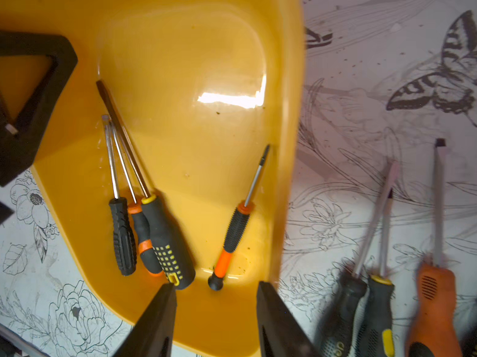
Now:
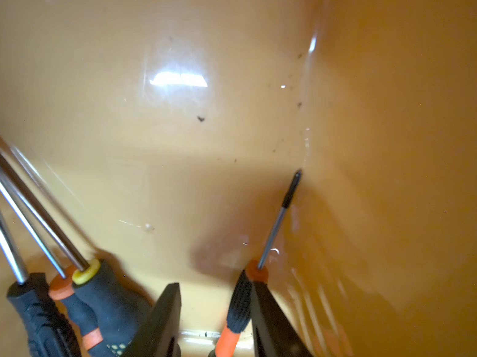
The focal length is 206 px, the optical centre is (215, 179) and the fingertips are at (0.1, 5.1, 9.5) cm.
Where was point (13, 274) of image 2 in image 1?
[113, 193]
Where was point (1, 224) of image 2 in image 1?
[113, 164]
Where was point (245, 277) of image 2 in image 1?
[237, 211]
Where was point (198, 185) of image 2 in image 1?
[213, 150]
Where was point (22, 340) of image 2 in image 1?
[110, 233]
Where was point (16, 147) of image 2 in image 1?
[126, 124]
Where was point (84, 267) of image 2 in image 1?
[148, 196]
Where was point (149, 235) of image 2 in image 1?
[186, 179]
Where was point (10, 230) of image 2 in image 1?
[116, 170]
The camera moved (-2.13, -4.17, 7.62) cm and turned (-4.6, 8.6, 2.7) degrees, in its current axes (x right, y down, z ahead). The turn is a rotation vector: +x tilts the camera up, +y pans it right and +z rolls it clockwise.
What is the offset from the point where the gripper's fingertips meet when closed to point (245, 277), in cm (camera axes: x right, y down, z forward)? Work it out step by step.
Match in image 1: (237, 211)
Lens distortion: small
Corrected for the turn = (237, 211) rotated by (4.6, -8.6, -2.7) degrees = (207, 194)
Parallax in y = 194 − 277 = -83 px
Pixels from centre = 194 − 179 = 15 px
Depth = (focal length × move down − pixels from centre × move ahead) / parallax = (206 × (-4.17) − 15 × 7.62) / (-83) = (-859.02 − 114.3) / (-83) = -973.32 / (-83) = 11.7 cm
Right of the camera ≈ 1.7 cm
Down from the camera ≈ 5.2 cm
Offset = (right, down, depth) − fingertips = (1.7, 5.2, 11.7) − (0.1, 5.1, 9.5) = (1.6, 0.1, 2.2) cm
Between the fingers? no
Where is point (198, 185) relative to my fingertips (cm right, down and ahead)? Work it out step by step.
Match in image 1: (213, 150)
Lens distortion: small, but non-square pixels can throw off triangulation
Depth by eye ≈ 9.1 cm
Right of the camera = (x − centre x) × depth / focal length = (198 − 215) × 9.1 / 206 = -0.8 cm
Down from the camera = (y − centre y) × depth / focal length = (185 − 179) × 9.1 / 206 = 0.3 cm
Offset = (right, down, depth) − fingertips = (-0.8, 0.3, 9.1) − (0.1, 5.1, 9.5) = (-0.9, -4.8, -0.4) cm
Between the fingers? no
